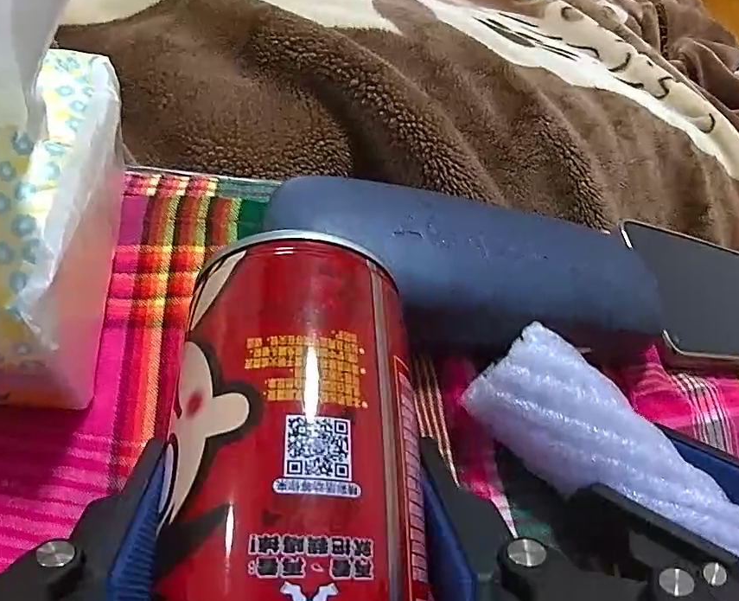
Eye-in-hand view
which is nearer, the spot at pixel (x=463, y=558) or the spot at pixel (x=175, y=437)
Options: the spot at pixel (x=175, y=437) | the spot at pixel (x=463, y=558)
the spot at pixel (x=463, y=558)
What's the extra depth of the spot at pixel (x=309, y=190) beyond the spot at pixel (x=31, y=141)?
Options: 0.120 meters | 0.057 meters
0.057 meters
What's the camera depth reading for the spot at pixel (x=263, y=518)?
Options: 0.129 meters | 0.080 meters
0.080 meters
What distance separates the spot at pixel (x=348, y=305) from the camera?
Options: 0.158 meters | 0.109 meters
0.109 meters
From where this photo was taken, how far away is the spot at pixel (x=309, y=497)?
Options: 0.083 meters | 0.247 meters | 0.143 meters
0.083 meters
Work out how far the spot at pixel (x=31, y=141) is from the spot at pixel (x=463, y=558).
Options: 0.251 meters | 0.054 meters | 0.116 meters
0.116 meters
